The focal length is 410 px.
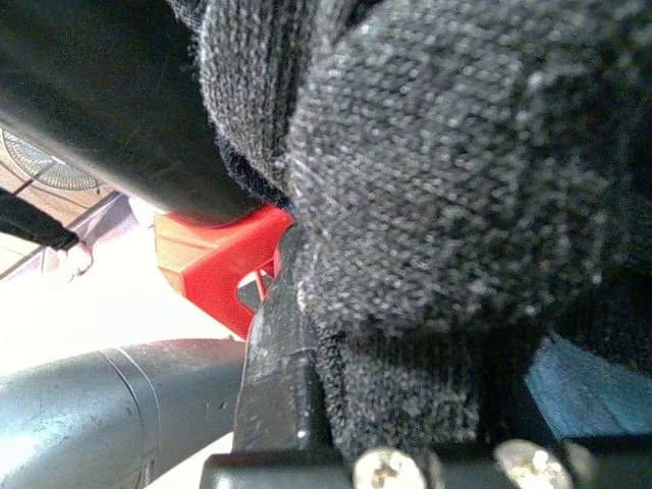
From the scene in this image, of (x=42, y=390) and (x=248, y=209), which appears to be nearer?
(x=42, y=390)

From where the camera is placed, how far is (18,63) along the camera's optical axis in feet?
0.783

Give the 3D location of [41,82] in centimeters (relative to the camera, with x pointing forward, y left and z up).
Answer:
(25.0, 17.5, 9.7)

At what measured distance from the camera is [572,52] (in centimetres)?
5.3

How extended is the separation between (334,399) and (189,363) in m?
0.276

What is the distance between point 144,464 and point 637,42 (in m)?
0.296

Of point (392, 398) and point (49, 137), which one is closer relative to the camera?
point (392, 398)

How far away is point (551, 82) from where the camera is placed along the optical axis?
54 millimetres

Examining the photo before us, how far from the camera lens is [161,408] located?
264mm

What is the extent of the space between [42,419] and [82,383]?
28 millimetres

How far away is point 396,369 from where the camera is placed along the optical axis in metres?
0.055

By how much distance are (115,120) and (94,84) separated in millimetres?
28

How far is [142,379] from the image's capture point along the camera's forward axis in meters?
0.267

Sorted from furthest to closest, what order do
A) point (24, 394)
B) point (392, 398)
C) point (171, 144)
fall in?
1. point (171, 144)
2. point (24, 394)
3. point (392, 398)

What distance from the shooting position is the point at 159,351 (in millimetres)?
305

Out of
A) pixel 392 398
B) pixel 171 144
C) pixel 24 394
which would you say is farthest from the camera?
pixel 171 144

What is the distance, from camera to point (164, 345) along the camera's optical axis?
1.058 ft

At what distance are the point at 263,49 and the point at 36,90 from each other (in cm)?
27.1

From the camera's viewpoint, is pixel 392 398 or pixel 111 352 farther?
pixel 111 352

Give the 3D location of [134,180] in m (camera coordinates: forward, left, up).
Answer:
(0.333, 0.156, 0.048)

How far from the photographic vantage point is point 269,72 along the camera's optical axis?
5.7cm

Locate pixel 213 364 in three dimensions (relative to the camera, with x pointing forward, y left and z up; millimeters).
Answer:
(318, 88, -97)

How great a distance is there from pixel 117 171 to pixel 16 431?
189mm
